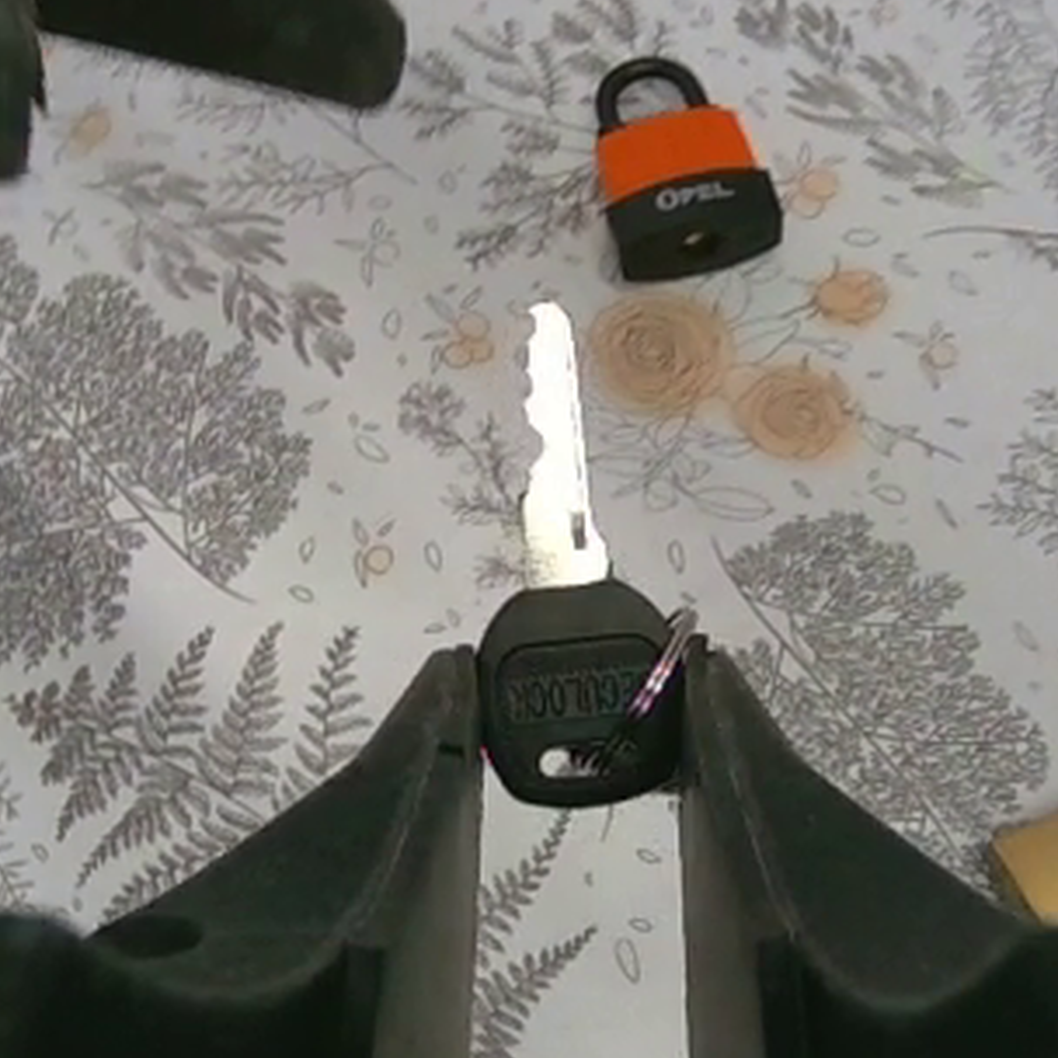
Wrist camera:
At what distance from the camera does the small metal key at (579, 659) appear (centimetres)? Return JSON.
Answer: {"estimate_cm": 14.2}
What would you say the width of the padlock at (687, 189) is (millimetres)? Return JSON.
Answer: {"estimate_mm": 41}
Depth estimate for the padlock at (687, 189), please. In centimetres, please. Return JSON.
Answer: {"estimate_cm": 36.4}
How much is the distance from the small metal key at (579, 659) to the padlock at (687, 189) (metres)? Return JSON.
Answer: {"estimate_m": 0.245}
